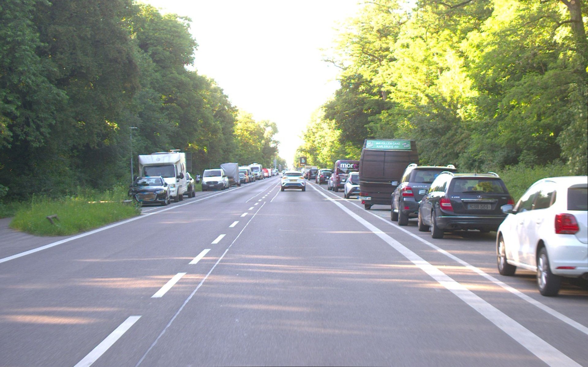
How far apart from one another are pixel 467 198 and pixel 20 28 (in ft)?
85.9

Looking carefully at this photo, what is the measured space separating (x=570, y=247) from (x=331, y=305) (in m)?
2.90

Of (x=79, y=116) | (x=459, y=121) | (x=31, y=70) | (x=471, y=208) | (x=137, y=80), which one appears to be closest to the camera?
(x=471, y=208)

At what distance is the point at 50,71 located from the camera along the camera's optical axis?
46.1 metres

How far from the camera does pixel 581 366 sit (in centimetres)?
818

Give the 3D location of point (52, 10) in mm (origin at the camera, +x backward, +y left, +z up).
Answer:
(-48241, 10993, 7754)

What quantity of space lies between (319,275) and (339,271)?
2.35 feet

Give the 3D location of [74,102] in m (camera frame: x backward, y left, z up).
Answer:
(-48.71, 10.08, 3.56)

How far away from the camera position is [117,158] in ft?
248

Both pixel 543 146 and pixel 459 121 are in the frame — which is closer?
pixel 543 146

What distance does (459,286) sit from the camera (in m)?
13.7

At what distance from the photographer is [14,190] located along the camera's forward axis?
43.5 meters

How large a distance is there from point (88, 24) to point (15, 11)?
6.91m

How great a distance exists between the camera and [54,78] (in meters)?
45.6

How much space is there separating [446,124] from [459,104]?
2.29m

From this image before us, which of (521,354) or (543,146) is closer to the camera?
(521,354)

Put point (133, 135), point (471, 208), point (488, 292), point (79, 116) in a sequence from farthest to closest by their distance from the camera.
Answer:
point (133, 135)
point (79, 116)
point (471, 208)
point (488, 292)

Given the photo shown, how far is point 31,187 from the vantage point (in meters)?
50.5

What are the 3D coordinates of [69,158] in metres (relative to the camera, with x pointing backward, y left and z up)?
(-58.49, 12.43, 1.20)

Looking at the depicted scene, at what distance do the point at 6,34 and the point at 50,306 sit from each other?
3161cm

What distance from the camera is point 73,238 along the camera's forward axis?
2441 cm

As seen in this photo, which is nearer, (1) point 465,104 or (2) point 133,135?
(1) point 465,104

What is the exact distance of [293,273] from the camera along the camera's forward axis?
15.4 m
